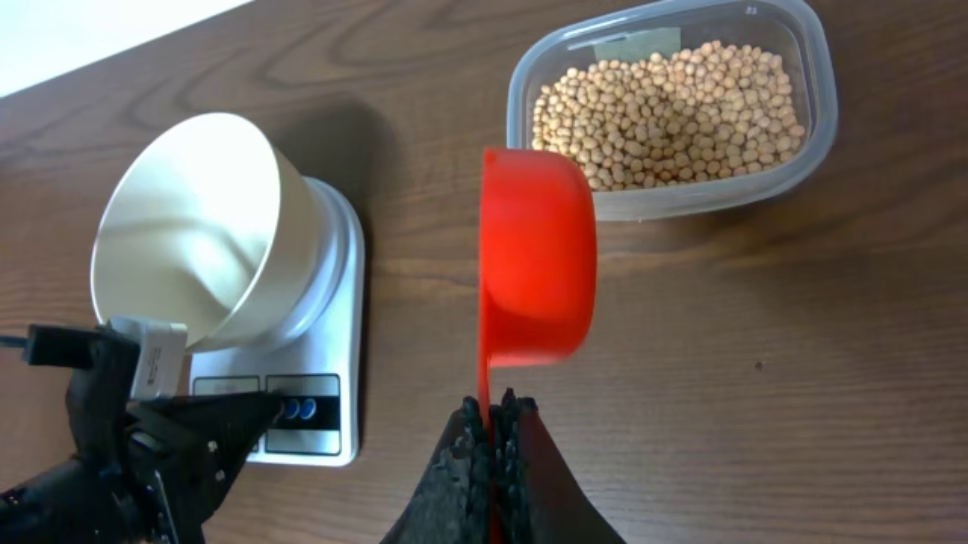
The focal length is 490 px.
Question: Judging by the image, how wide do you think the red plastic measuring scoop is?
Answer: 2.3 cm

Question: Okay, and how long is the red plastic measuring scoop?
Answer: 4.5 cm

Question: What depth does the camera see the white scale at?
Answer: 35.5 cm

Question: So how far away from us is the red plastic measuring scoop in this picture?
Answer: 9.3 cm

Question: Distance of the red plastic measuring scoop seen at <536, 302> relative to the white scale seen at <300, 361>?
Answer: 30.4 cm

